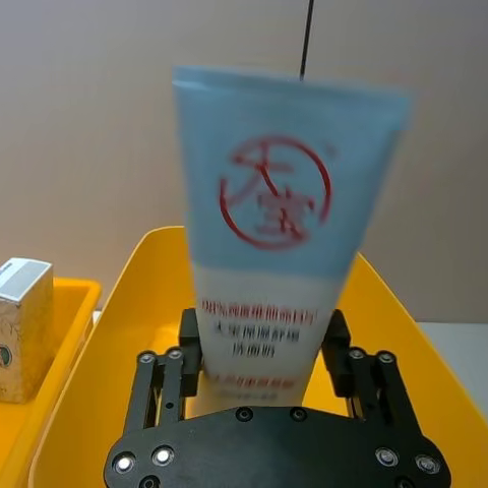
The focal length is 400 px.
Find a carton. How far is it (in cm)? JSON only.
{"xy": [11, 305], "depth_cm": 27.9}
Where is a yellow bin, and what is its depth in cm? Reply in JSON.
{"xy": [151, 292], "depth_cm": 38.4}
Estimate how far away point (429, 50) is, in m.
0.372
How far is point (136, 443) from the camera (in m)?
0.110
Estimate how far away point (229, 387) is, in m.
0.158
